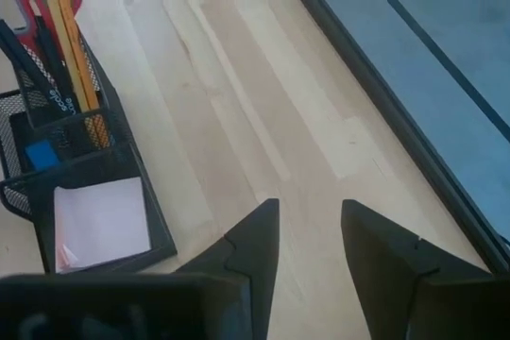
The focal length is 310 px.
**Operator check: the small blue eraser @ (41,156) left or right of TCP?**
left

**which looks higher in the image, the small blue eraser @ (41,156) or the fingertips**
the small blue eraser @ (41,156)

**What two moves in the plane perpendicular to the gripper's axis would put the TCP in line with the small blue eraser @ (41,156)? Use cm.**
left by 23, down by 3

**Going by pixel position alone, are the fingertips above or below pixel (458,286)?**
above

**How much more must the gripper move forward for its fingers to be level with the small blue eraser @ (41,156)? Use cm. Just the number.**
17

